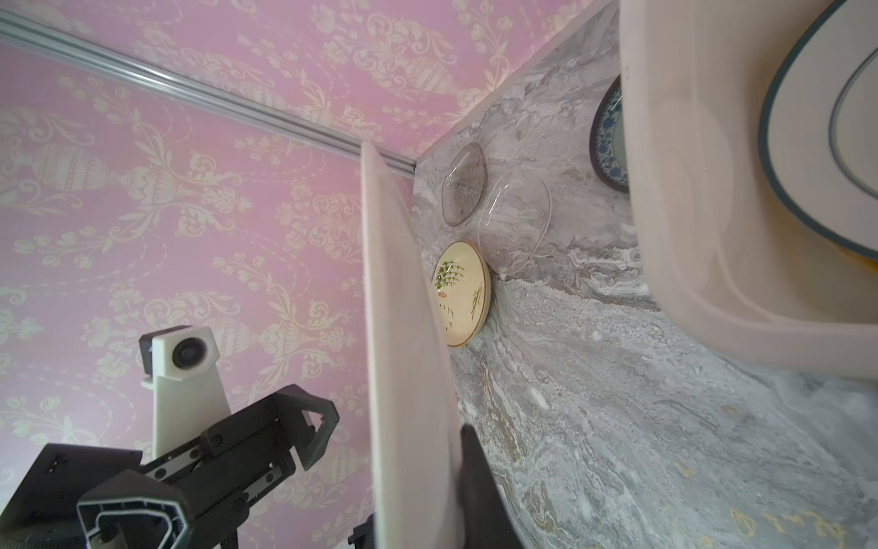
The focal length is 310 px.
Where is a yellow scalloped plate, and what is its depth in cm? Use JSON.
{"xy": [461, 275], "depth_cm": 58.7}
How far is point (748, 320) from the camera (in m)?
0.115
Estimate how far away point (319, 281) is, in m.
0.780
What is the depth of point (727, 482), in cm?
24.2
